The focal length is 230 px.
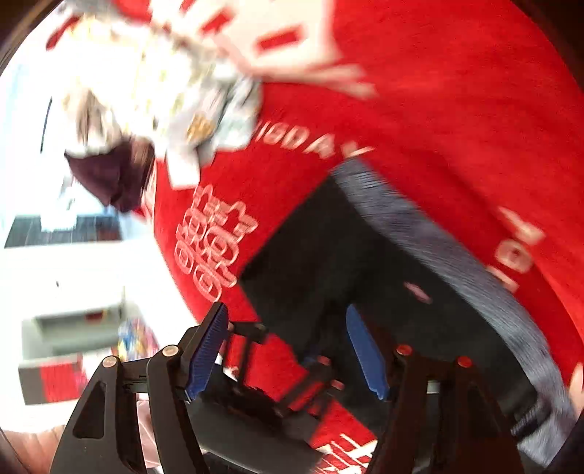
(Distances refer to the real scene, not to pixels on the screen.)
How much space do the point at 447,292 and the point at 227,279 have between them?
30.3 cm

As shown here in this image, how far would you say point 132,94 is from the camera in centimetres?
26.4

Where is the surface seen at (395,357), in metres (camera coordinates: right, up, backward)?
(0.040, -0.042, -0.072)

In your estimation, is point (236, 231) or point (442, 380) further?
point (236, 231)

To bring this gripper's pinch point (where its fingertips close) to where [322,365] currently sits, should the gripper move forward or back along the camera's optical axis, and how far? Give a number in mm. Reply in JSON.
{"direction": "forward", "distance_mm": 59}

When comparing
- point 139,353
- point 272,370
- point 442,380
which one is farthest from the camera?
point 139,353

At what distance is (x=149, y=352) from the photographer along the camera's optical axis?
1904mm

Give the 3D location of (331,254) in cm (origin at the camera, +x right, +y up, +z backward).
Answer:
(4.1, -0.6, -22.4)

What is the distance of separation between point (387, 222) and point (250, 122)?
24.6 centimetres

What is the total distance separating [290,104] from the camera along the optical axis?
0.27 metres

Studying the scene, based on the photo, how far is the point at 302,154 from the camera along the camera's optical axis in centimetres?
26.6

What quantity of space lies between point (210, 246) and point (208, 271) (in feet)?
0.15

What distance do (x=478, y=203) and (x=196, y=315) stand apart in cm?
49.4

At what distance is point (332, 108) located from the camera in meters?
0.23

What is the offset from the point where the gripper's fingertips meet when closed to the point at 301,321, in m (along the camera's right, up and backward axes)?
(0.009, -0.036, -0.084)

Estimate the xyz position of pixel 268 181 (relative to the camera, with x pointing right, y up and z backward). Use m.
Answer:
(-0.031, 0.091, -0.298)

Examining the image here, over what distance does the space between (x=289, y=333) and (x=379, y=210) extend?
0.501ft

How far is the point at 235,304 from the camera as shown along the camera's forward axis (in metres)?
0.34

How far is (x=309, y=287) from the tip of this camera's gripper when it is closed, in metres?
0.09

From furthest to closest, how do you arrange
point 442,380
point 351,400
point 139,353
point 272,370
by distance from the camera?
1. point 139,353
2. point 272,370
3. point 351,400
4. point 442,380

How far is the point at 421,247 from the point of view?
0.19 meters

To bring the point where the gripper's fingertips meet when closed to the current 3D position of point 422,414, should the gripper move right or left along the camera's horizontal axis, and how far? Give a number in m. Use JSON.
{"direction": "right", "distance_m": 0.037}

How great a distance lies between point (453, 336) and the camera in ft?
0.51

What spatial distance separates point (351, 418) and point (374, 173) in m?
0.30

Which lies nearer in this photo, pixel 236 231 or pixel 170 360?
pixel 170 360

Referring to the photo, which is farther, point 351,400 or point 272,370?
point 272,370

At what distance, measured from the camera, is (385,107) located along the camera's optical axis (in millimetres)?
187
